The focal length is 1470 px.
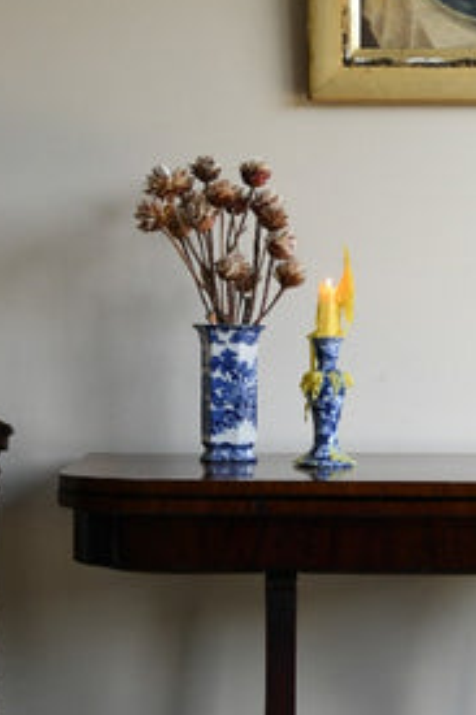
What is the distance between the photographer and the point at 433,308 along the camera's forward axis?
2718 mm

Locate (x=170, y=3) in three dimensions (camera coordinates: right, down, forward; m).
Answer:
(-0.12, -0.65, 2.75)

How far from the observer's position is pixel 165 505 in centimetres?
212

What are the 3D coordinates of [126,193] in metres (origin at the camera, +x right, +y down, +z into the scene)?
(-0.21, -0.30, 2.76)

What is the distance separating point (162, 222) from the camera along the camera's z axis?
8.16 ft

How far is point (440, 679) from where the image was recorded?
270 cm

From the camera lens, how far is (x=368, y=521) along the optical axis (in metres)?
2.13

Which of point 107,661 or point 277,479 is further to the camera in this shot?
point 107,661

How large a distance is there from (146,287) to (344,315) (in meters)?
0.39

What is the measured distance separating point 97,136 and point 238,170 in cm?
27

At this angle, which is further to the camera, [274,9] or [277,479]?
[274,9]

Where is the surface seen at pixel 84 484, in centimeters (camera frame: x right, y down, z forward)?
(-22, 19, 216)

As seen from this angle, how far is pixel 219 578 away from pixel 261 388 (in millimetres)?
364

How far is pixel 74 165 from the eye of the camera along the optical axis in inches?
109

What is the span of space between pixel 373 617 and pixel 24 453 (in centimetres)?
72

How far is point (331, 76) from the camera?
2686 millimetres

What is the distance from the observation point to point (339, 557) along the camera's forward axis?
214 centimetres

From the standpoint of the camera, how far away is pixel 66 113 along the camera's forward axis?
2768 mm

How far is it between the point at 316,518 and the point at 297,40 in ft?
3.35

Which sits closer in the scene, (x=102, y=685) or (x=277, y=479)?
(x=277, y=479)

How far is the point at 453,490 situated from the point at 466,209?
31.0 inches
